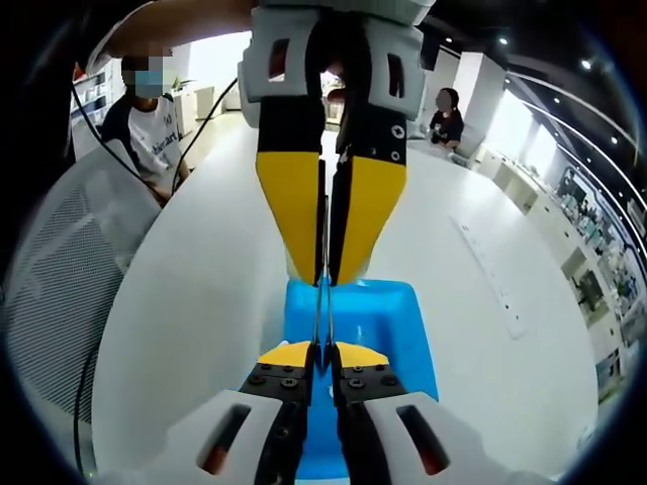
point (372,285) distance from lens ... 7.7 inches
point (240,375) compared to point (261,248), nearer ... point (240,375)
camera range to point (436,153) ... 65.8 inches
